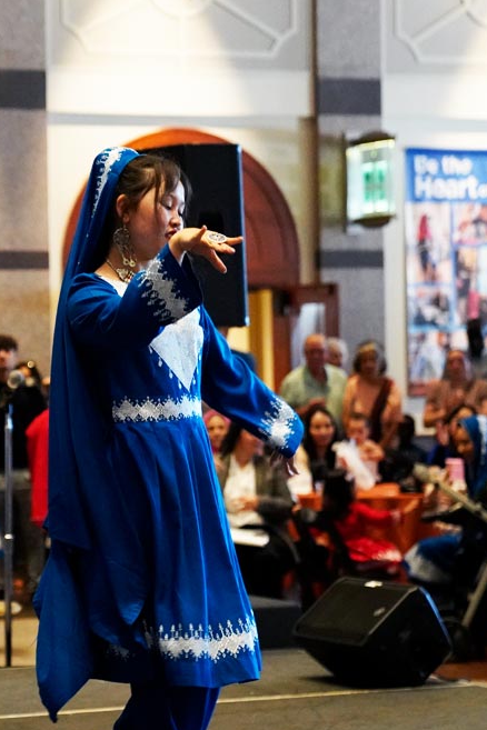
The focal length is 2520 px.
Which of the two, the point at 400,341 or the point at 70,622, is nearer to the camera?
the point at 70,622

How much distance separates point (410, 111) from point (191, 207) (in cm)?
945

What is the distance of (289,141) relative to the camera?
742 inches

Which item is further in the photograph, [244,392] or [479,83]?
[479,83]

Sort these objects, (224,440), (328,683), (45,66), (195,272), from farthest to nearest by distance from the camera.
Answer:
(45,66)
(224,440)
(328,683)
(195,272)

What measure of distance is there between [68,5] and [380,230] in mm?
2929

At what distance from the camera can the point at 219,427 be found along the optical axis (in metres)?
12.7

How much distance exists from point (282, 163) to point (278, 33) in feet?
3.17

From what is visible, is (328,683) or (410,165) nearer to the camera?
(328,683)

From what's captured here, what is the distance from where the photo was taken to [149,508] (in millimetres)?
5583

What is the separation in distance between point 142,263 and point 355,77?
1326 cm

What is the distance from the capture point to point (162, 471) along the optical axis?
18.4ft

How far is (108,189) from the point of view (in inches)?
226

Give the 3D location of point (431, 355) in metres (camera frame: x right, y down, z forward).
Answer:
(1.44, -0.08, 19.21)

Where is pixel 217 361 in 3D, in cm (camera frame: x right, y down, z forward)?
(-6, -1, 596)

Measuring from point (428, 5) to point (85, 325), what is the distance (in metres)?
14.1

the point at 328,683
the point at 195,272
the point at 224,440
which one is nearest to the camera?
the point at 195,272

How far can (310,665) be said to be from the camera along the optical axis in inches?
396

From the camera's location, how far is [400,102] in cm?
1918

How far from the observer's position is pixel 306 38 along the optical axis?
1887cm

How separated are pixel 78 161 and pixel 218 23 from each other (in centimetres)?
151

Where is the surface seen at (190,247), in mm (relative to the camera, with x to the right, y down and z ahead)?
(-110, -246, 5256)

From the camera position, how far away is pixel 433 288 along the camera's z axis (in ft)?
63.1
